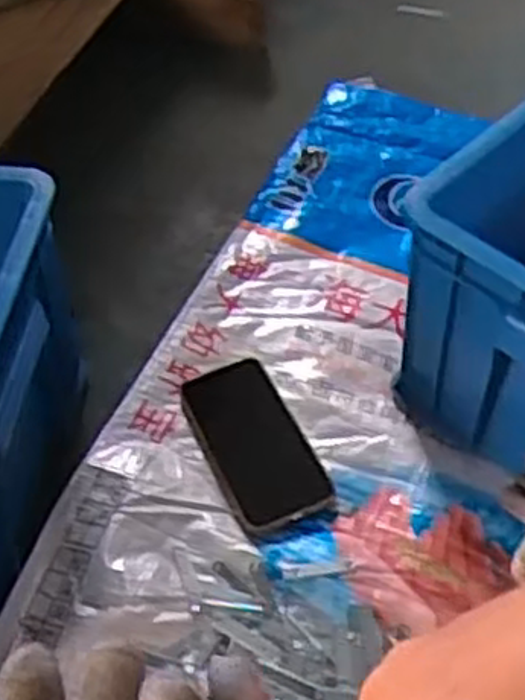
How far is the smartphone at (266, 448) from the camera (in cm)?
78.9
